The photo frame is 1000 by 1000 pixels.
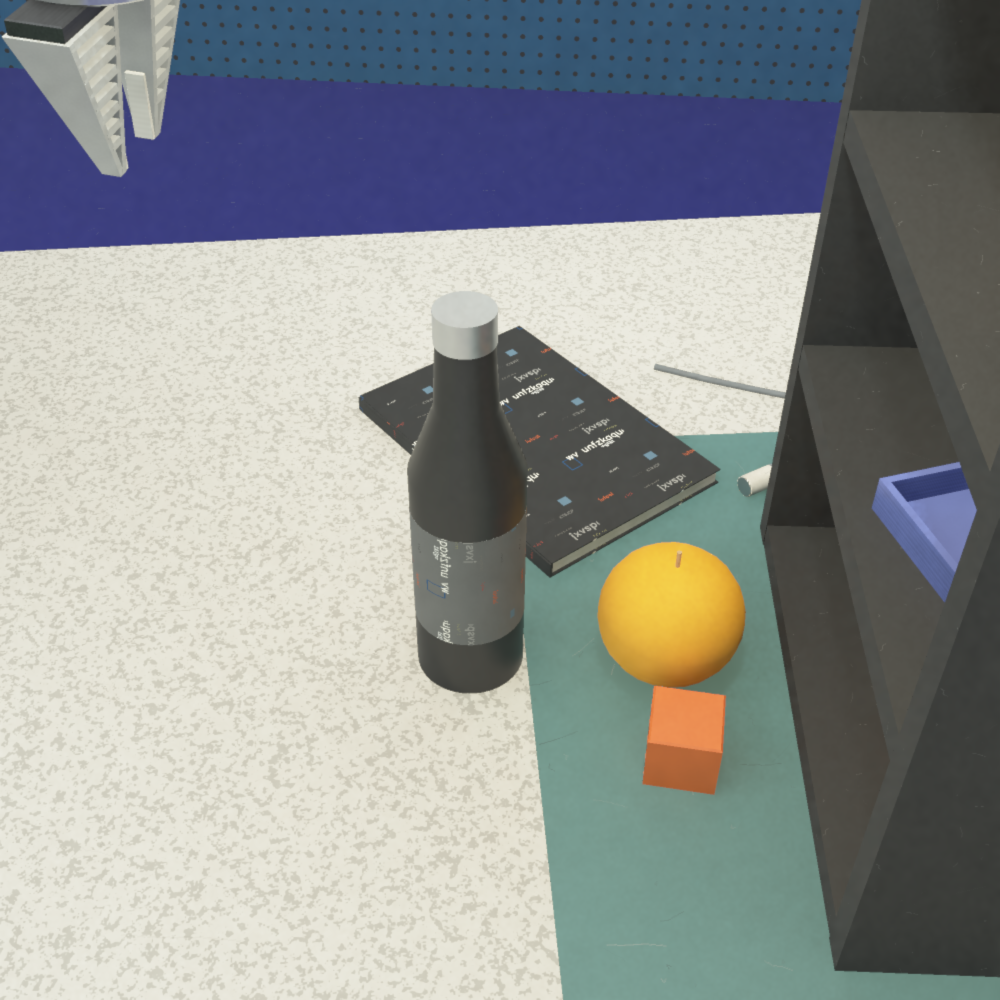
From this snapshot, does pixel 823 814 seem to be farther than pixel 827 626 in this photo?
No

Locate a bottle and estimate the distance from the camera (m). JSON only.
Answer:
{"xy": [468, 509], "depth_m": 0.603}

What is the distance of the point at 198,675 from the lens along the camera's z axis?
2.307ft

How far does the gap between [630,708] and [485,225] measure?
2140 mm

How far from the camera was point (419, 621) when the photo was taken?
0.68 meters

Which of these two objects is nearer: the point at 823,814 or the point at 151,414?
the point at 823,814

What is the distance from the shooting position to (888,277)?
2.144 ft

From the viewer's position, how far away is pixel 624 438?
842 millimetres

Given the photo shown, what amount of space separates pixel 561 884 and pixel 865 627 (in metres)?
0.19

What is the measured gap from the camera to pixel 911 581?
54.9 cm

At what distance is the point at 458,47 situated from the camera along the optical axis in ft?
10.39

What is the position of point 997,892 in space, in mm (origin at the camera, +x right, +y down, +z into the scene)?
(208, 164, 525)

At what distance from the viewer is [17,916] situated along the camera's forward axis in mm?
593

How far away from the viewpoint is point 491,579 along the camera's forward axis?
0.64m

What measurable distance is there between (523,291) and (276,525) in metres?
0.32

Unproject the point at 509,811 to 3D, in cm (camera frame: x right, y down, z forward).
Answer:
(0.5, 15.8, 63.7)

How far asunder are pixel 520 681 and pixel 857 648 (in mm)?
188

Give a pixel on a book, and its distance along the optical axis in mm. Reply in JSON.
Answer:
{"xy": [566, 449], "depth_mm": 833}

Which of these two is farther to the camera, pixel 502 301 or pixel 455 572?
pixel 502 301
